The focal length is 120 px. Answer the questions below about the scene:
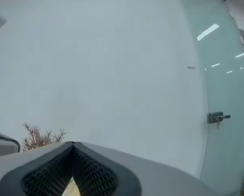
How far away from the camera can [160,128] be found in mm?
913

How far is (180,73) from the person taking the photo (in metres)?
0.969

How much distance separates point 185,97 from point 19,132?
1.371 metres

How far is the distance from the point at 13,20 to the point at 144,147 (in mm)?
1702

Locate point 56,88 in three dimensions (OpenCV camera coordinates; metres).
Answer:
(-0.479, -0.070, 0.782)

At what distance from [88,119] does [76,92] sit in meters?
0.220

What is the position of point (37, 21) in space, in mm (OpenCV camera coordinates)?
(-733, -726, 764)

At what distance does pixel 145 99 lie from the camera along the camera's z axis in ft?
2.962

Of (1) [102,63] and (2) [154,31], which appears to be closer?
(1) [102,63]

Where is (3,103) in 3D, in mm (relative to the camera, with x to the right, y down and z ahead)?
(-996, 78, 676)

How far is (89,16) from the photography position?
858 millimetres

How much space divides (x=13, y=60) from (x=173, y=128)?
147.6cm

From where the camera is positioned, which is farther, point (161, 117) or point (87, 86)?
point (161, 117)

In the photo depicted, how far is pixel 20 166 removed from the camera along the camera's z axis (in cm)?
4.9

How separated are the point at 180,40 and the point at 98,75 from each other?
2.585ft

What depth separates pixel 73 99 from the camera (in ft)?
2.638

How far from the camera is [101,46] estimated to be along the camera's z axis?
0.863 metres

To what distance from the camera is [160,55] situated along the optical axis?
0.947 metres

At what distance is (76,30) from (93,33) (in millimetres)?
144

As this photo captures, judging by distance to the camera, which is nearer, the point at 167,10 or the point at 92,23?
the point at 92,23

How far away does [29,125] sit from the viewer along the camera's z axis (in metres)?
0.723
